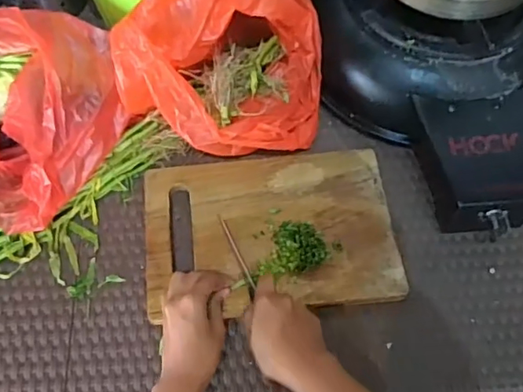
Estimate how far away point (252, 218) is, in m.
0.615
